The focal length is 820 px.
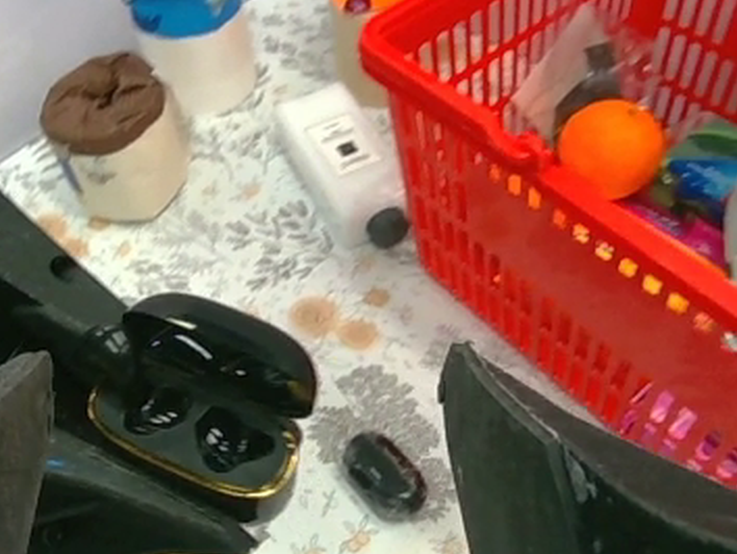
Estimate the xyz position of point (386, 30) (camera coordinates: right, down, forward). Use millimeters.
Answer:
(10, -155, 519)

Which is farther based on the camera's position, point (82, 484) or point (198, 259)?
point (198, 259)

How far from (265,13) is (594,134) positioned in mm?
451

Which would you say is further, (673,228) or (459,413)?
(673,228)

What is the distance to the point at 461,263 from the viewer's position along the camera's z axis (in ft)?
2.04

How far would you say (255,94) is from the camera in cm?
84.7

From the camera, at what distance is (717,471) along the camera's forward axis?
52.4 centimetres

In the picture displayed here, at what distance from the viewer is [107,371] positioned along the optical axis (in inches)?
8.12

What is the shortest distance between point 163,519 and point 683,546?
0.489ft

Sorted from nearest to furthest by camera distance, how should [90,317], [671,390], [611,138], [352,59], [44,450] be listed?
[44,450] → [90,317] → [671,390] → [611,138] → [352,59]

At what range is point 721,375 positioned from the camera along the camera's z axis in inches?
17.72

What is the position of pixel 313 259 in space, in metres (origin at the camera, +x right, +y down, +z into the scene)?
(-0.050, -0.016, 0.715)

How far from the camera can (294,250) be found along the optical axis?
2.364 ft

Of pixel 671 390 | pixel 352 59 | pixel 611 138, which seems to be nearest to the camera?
pixel 671 390

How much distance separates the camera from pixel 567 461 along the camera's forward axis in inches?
3.85

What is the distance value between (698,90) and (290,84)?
0.38 meters

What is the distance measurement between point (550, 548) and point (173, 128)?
0.68 meters

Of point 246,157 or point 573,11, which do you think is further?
point 246,157

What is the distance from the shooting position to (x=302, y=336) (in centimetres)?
66.8

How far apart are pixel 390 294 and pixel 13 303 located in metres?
0.48

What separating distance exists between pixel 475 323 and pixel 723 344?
256mm

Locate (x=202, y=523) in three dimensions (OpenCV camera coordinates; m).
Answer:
(-0.040, 0.059, 0.194)

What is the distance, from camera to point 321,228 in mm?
736
